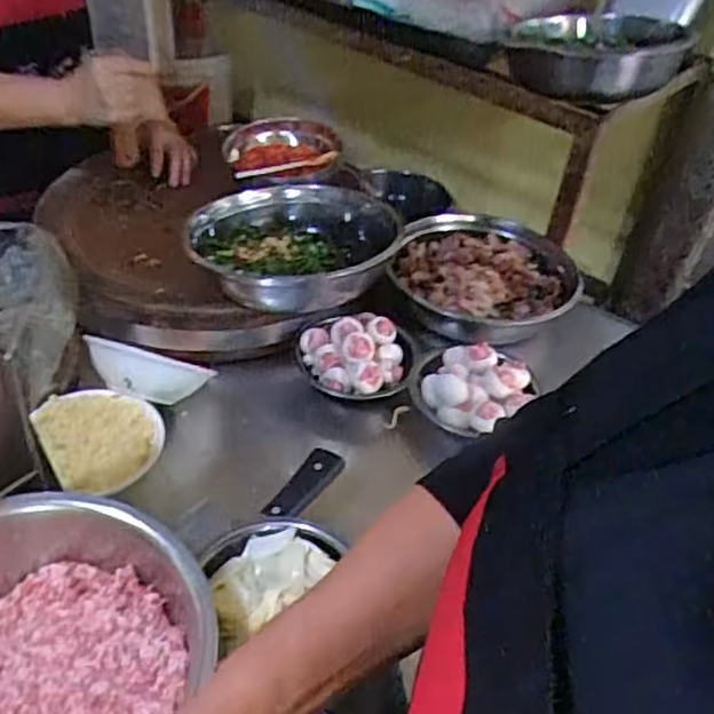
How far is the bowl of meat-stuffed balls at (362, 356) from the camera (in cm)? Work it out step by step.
Endpoints: (295, 354), (414, 354)
True size: about 13.9 cm
Size in pixels = 414 - 295 = 119 px
Focal length: about 730 px
Distance = focal length * true size / size in pixels = 730 * 13.9 / 119 = 85.3 cm
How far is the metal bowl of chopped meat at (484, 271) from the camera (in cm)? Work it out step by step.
Endpoints: (389, 279), (583, 279)
True size: about 26.8 cm
Size in pixels = 583 - 389 = 194 px
Distance = focal length * true size / size in pixels = 730 * 26.8 / 194 = 100.8 cm
